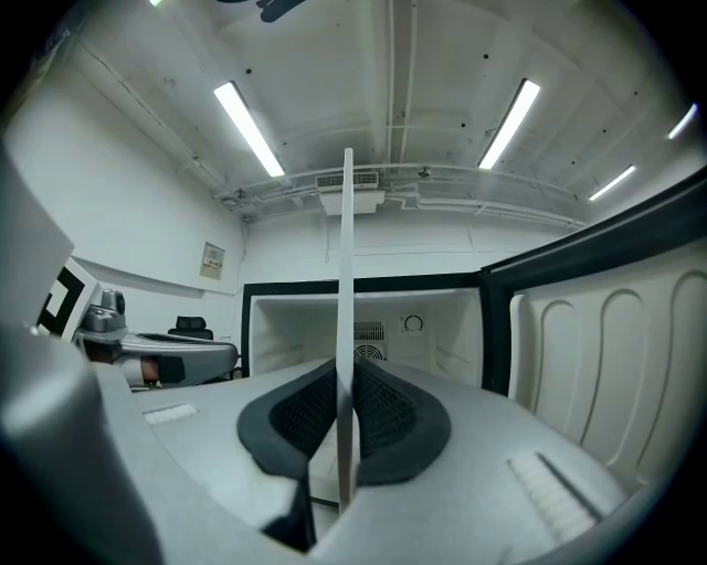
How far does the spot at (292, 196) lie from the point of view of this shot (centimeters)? approximately 252.8 cm
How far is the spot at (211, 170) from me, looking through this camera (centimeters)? approximately 172.4 cm
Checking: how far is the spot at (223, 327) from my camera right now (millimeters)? approximately 2483 mm
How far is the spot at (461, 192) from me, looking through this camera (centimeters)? approximately 234.3 cm
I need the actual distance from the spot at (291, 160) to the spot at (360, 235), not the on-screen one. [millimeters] approximately 1617 mm
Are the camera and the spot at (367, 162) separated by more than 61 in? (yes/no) yes
